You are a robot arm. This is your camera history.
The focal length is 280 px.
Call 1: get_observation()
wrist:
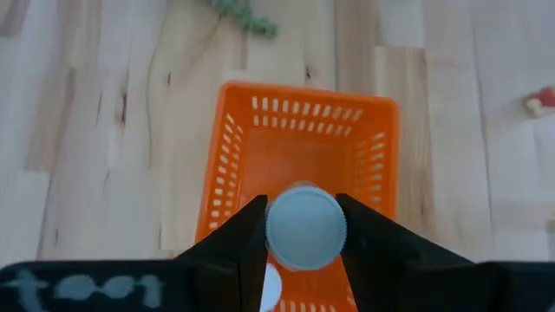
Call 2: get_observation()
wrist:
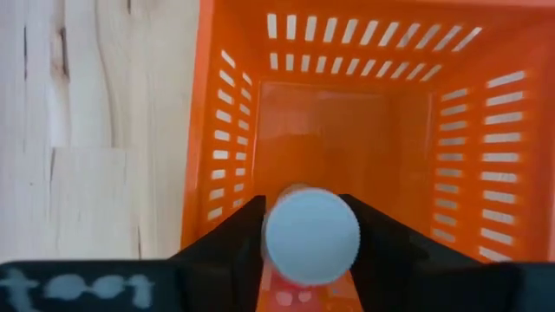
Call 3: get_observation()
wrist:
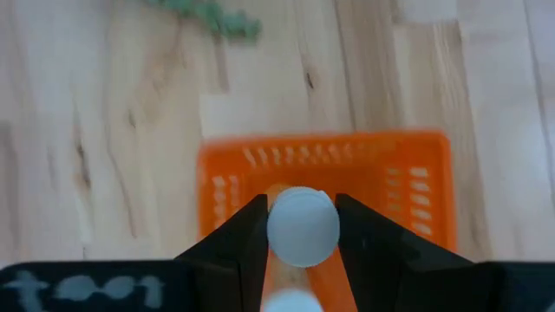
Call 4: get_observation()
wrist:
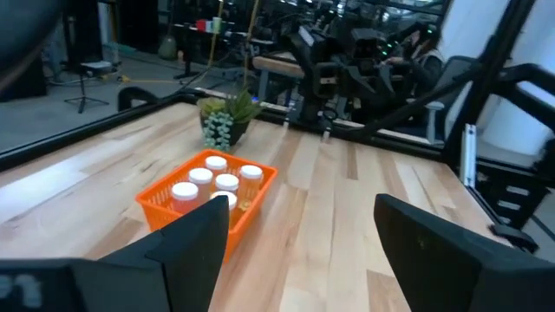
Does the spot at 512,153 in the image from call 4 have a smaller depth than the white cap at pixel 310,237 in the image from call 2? no
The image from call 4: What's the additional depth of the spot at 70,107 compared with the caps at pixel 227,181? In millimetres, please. roughly 2472 millimeters
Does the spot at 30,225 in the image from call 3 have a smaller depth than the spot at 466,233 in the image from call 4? no
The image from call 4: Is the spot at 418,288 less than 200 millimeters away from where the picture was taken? yes
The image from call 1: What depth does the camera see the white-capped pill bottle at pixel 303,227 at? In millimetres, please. roughly 90 millimeters
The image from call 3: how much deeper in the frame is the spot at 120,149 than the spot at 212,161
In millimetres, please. roughly 54 millimeters
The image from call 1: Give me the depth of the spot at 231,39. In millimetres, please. roughly 244 millimeters
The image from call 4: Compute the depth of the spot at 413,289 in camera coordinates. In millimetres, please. roughly 81 millimeters
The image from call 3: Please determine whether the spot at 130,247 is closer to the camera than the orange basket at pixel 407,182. no
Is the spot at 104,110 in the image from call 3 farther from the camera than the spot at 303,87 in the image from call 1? no
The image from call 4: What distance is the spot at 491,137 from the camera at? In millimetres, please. roughly 3289 millimeters
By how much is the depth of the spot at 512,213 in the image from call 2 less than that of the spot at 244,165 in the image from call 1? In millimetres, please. 125 millimeters
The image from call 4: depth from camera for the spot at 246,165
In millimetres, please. roughly 393 millimeters
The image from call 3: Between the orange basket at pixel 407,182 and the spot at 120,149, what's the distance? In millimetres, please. roughly 176 millimeters
